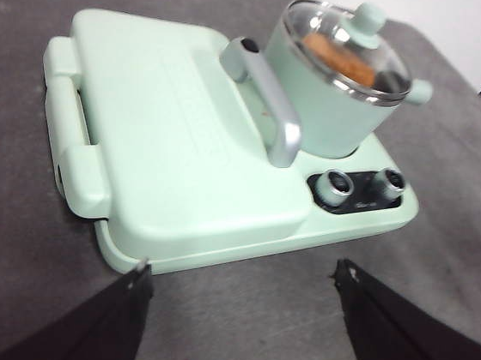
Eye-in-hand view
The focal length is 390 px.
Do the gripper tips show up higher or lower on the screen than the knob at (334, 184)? lower
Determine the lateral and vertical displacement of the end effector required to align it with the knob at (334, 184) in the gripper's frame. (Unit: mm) 84 mm to the right, then 64 mm down
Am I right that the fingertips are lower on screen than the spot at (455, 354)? no
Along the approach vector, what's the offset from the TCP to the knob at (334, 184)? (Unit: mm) 244 mm
